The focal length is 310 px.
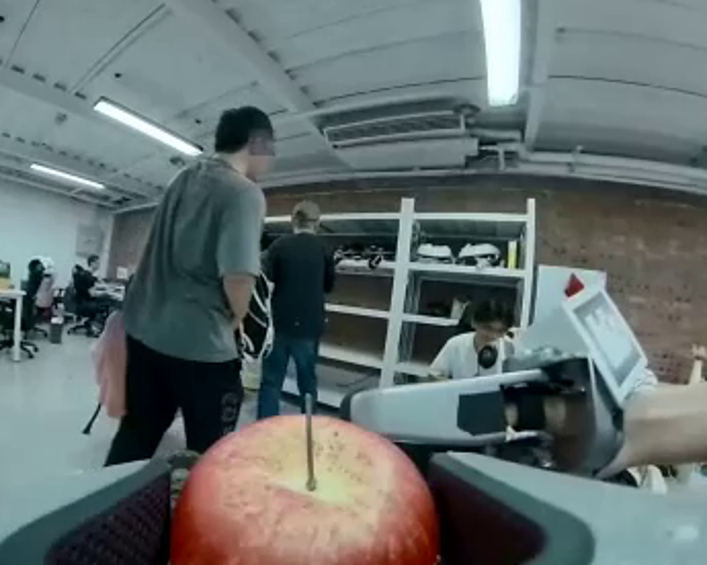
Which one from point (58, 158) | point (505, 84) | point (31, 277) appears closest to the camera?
point (505, 84)

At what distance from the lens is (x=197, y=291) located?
2.747ft

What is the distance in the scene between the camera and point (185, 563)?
75 mm

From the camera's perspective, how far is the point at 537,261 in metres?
2.84

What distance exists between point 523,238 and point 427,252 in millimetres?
819

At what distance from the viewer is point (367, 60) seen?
7.175 feet

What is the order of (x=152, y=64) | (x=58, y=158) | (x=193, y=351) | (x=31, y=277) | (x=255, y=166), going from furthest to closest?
1. (x=58, y=158)
2. (x=31, y=277)
3. (x=152, y=64)
4. (x=255, y=166)
5. (x=193, y=351)

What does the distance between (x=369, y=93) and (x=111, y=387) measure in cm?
296.6

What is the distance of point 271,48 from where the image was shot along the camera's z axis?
6.728 ft

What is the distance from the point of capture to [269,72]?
2151mm

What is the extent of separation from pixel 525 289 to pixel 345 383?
6.739ft

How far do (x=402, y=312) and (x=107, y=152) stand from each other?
4766 millimetres

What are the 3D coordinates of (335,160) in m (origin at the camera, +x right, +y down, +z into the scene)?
(-0.208, -1.555, 3.833)

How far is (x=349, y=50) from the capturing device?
6.833ft

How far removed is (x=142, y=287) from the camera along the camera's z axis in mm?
859

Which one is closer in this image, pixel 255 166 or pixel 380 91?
pixel 255 166

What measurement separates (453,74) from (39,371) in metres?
4.68

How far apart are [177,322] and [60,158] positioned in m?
5.28

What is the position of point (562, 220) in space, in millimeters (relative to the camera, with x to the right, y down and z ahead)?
(2051, -631, 2811)

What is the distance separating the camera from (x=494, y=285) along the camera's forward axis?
288.6 centimetres

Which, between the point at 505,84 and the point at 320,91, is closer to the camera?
the point at 505,84

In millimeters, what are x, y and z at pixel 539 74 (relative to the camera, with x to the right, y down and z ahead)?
(1302, -1422, 1809)

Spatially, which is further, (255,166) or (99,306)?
(99,306)
